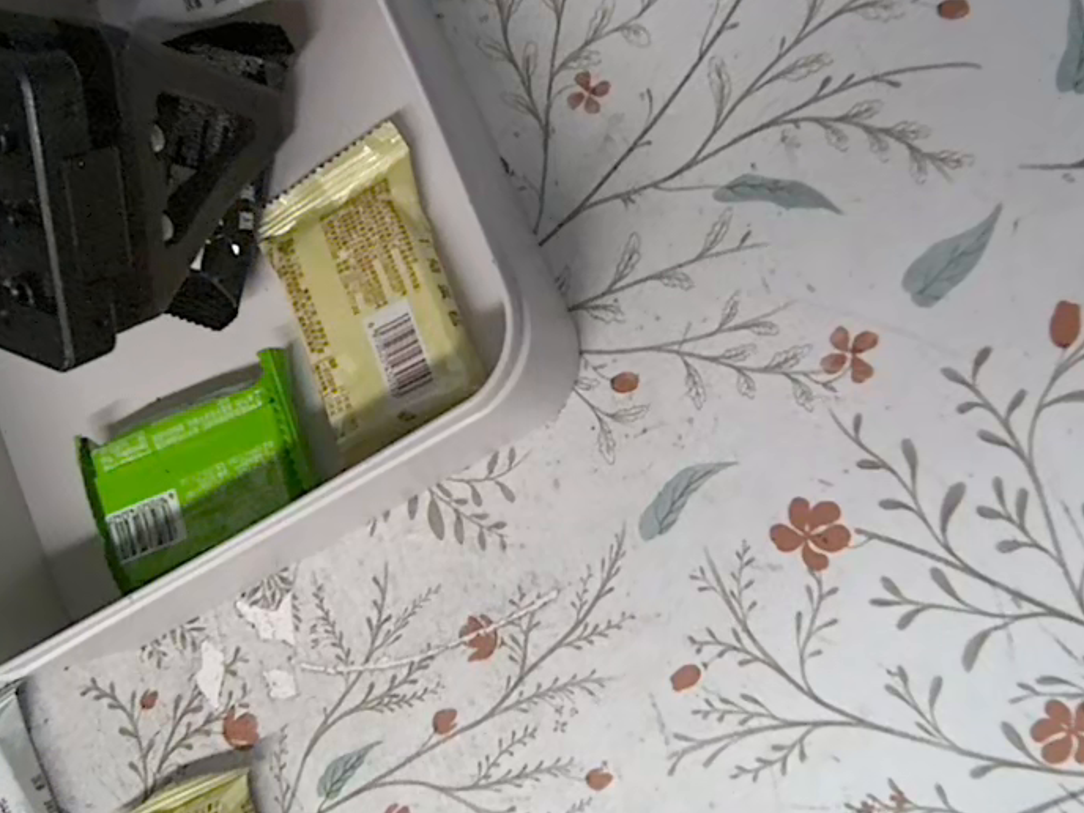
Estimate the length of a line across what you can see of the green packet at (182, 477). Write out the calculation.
True span ≈ 7.0 cm
Edge pixels: (96, 520), (299, 419)
Span in the image = √((299 − 96)² + (520 − 419)²) = 227 px
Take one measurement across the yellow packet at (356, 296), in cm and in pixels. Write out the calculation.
True span ≈ 4.5 cm
Edge pixels: (294, 319), (441, 267)
Span in the image = √((441 − 294)² + (319 − 267)²) = 156 px
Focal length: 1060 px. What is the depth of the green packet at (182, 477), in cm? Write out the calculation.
Distance from the camera = focal length × true span / span in the image = 1060 × 7.0 / 227 = 32.7 cm
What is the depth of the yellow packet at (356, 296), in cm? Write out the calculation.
Distance from the camera = focal length × true span / span in the image = 1060 × 4.5 / 156 = 30.6 cm
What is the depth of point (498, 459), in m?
0.312
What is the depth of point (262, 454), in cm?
30.9
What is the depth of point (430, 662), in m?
0.313
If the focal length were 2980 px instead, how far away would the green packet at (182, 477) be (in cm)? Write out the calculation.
Distance from the camera = focal length × true span / span in the image = 2980 × 7.0 / 227 = 91.9 cm
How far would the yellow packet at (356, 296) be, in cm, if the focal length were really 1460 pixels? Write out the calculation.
Distance from the camera = focal length × true span / span in the image = 1460 × 4.5 / 156 = 42.1 cm
